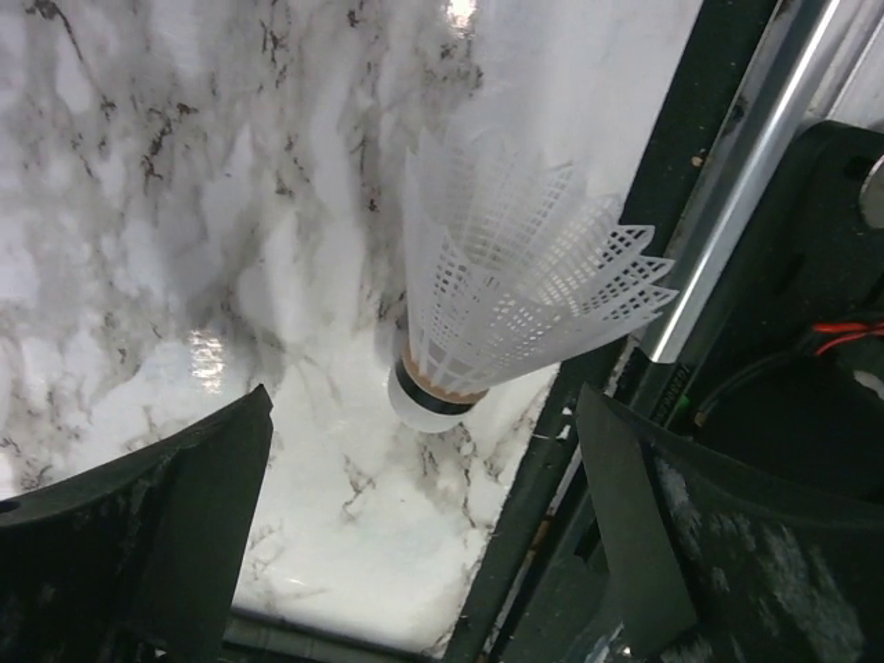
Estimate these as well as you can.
does the tool need to go right to center on the small white shuttlecock @ (526, 276)
True or false? -> true
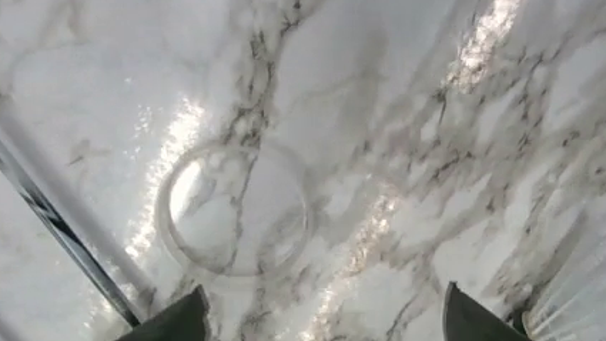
does the tool need to go right to center on the small white shuttlecock @ (605, 306)
True or false? -> true
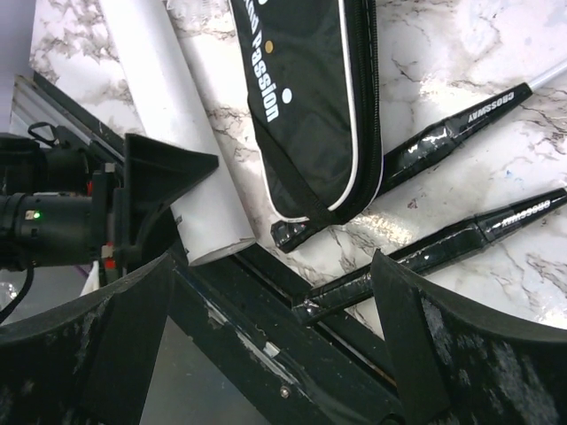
does the tool need to go right to center on the white tube @ (215, 229)
True or false? -> false
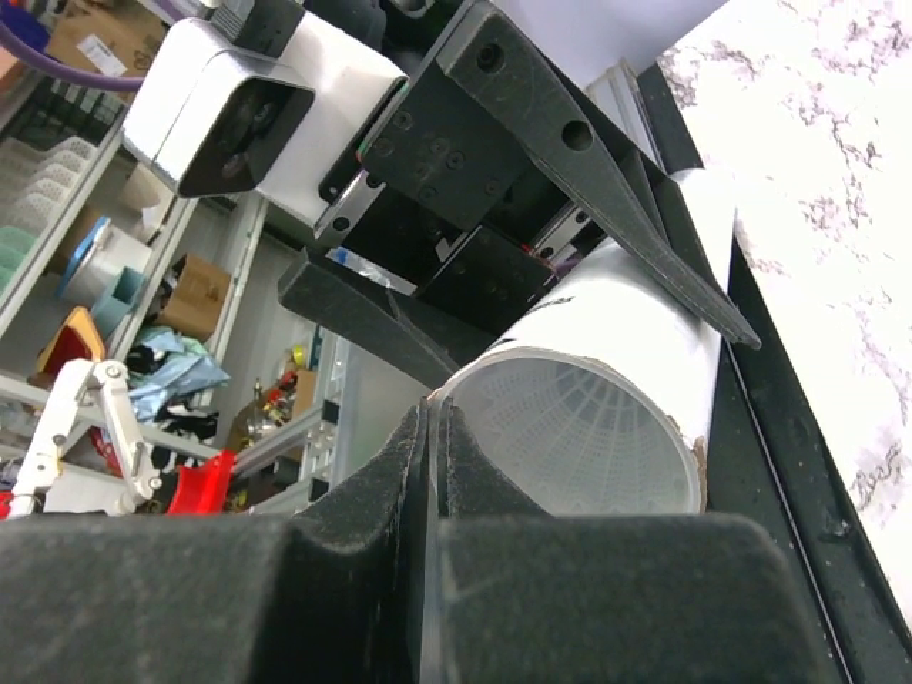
does the tool need to go right to center on the frosted white tube @ (587, 402)
True or false? -> true
